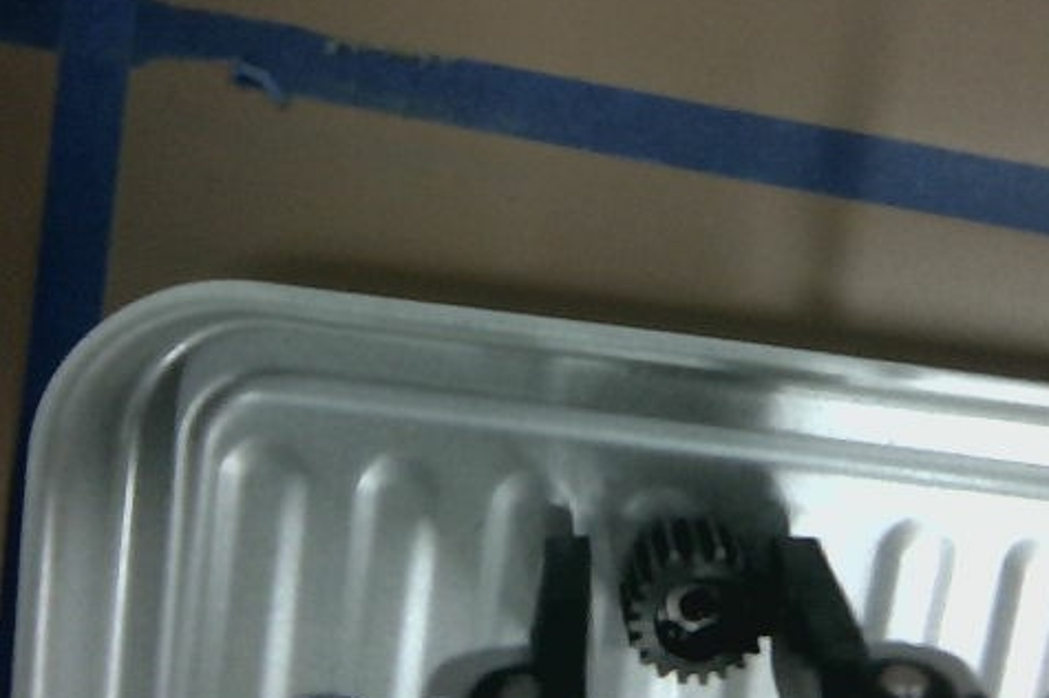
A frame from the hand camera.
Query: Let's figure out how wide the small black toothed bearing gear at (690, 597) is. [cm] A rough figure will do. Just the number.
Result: 2
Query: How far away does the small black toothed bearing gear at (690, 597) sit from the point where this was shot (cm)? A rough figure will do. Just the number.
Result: 15
